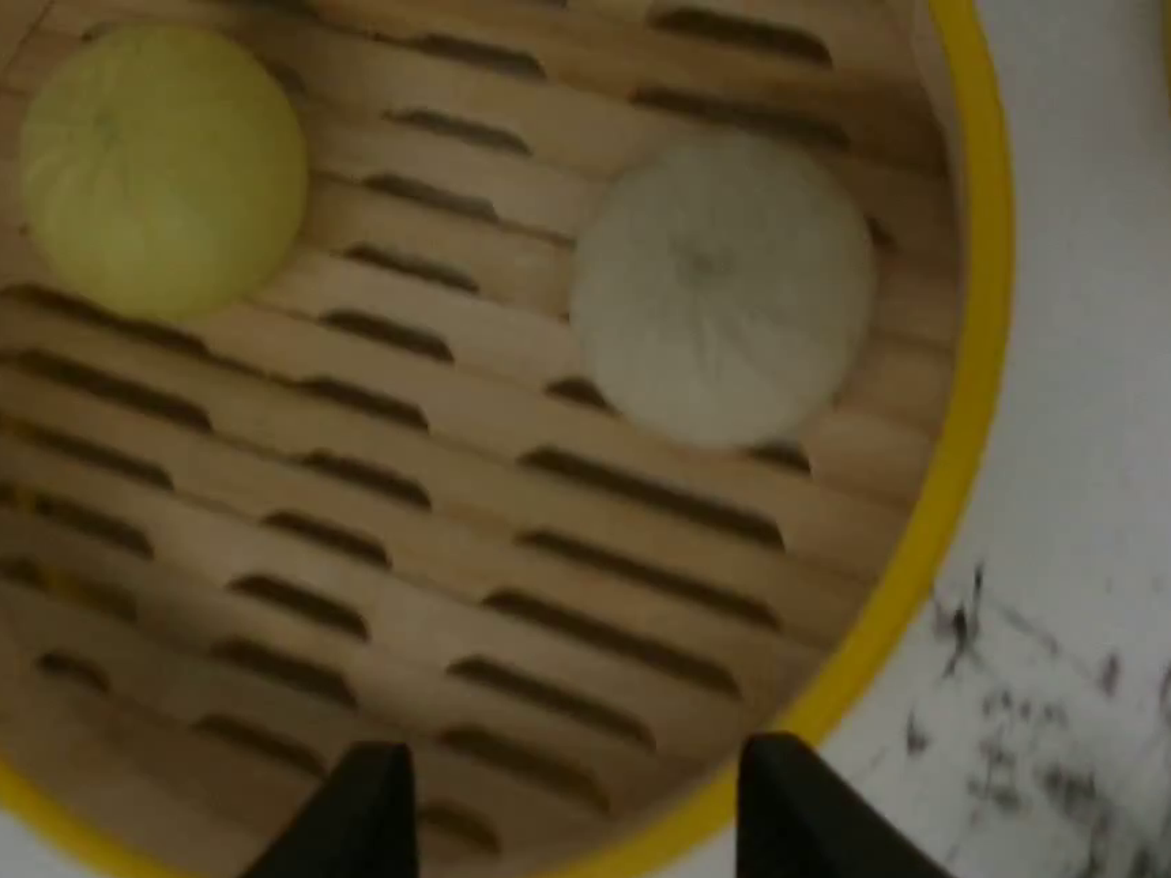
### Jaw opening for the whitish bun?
roughly 5.5cm

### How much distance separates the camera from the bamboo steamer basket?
roughly 20.0cm

